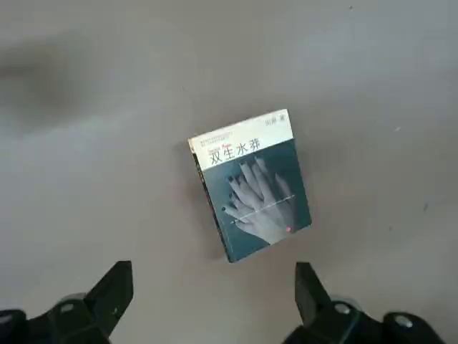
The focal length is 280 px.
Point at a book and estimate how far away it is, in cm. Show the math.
Position in the image: (247, 164)
Opposite edges: (237, 123), (276, 242)
Size in the image = √((276 − 237)² + (242 − 123)²) = 125 px
Actual size ≈ 20.9 cm
Distance = focal length × actual size ÷ size in the image = 280 × 20.9 ÷ 125 = 46.8 cm
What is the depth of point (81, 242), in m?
0.444
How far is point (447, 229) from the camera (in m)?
0.563
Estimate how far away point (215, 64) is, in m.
0.425
